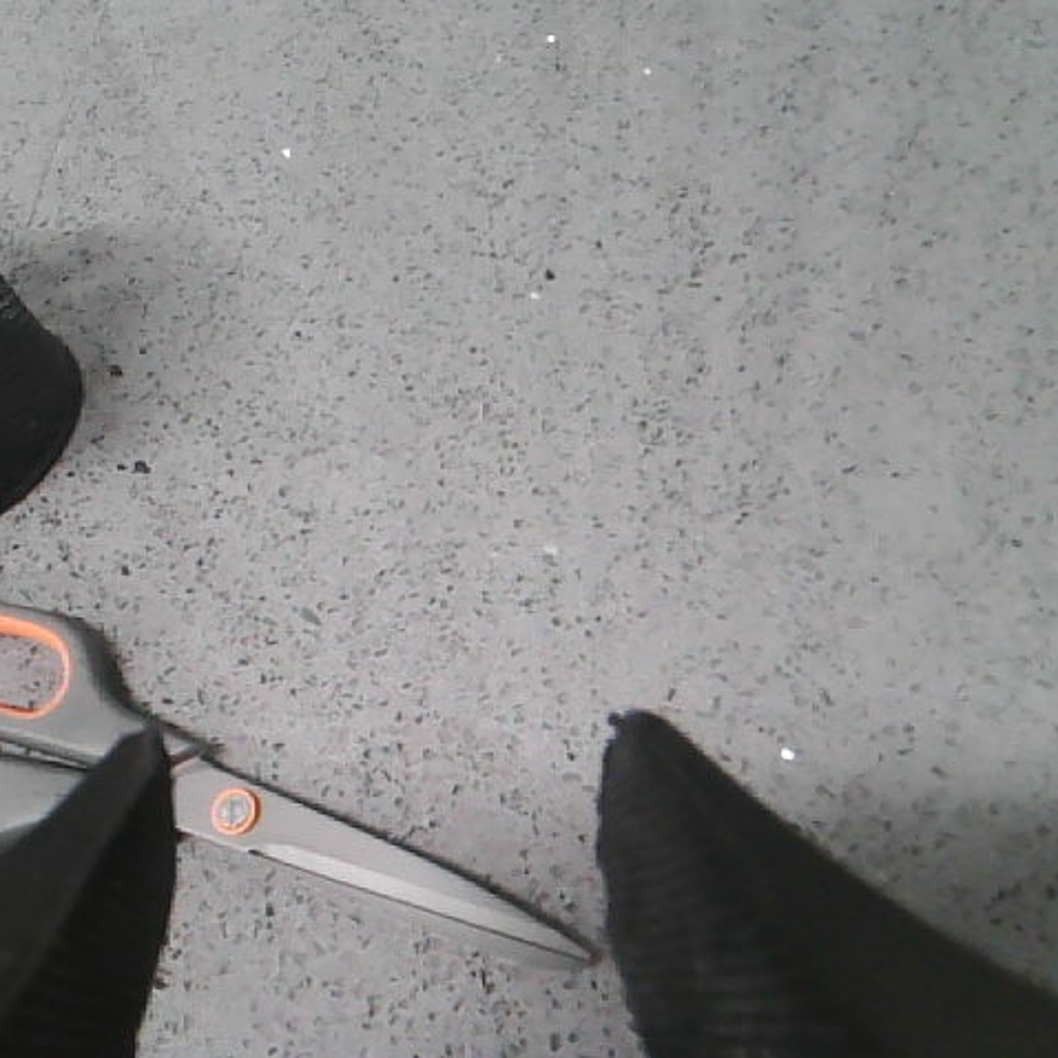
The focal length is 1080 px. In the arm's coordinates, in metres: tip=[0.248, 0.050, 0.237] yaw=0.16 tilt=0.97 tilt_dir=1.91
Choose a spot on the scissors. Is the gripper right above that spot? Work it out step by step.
Scissors: pixel (226, 808)
Where the gripper would land: (568, 997)
Offset right in the image ≈ -0.069 m
Offset up in the image ≈ 0.042 m
Image right, in the arm's axes = (cos(yaw), sin(yaw)) = (cos(0.16), sin(0.16)) = (0.987, 0.159)
Image up, in the arm's axes = (-sin(yaw), cos(yaw)) = (-0.159, 0.987)
Move = offset right × image right + offset up × image up = -0.069 × (0.987, 0.159) + 0.042 × (-0.159, 0.987) = (-0.075, 0.030) m
New position = tip + move = (0.248, 0.050) + (-0.075, 0.030) = (0.173, 0.080) m
Length of the move = √((-0.075)² + 0.030²) = 0.081 m
Lined up (within 0.02 m)? 0.081 ≥ 0.02, so no
